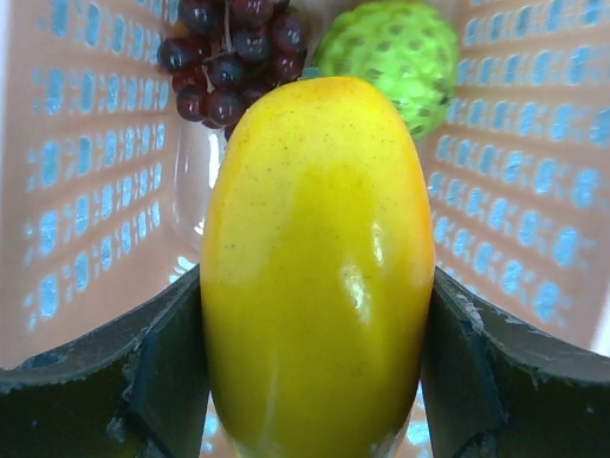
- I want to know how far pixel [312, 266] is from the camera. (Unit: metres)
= 0.092
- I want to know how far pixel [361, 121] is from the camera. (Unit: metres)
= 0.098
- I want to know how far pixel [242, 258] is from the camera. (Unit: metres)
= 0.095
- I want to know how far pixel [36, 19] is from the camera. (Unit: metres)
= 0.121
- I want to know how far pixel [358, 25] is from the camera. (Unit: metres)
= 0.207
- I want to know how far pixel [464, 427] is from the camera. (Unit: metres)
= 0.094
